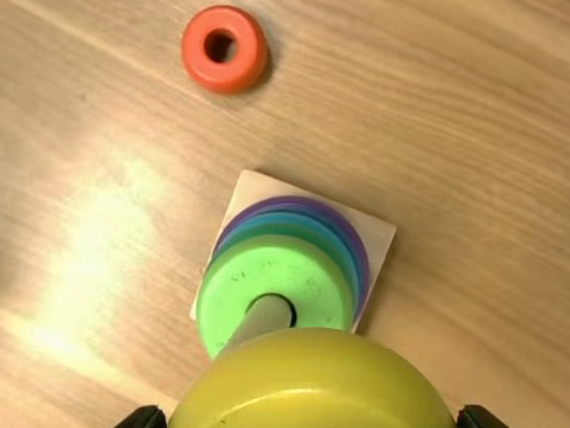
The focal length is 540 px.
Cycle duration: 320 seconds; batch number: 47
What's the camera depth reading for point x=549, y=67?
Answer:
approximately 27.9 cm
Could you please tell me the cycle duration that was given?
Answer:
The cycle duration given is 320 seconds.
Distance, the pale round peg @ x=270, y=316 to point x=549, y=67?
Answer:
approximately 21.5 cm
the depth at point x=237, y=166?
Answer:
approximately 29.7 cm
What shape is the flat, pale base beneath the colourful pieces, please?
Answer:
The base appears to be square.
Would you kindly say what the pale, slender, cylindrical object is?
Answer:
It is the peg of a stacking toy.
I'd like the distance from the camera to the pale round peg @ x=270, y=316.
Answer:
approximately 16.0 cm
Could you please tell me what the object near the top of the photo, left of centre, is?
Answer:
A red-orange toy ring
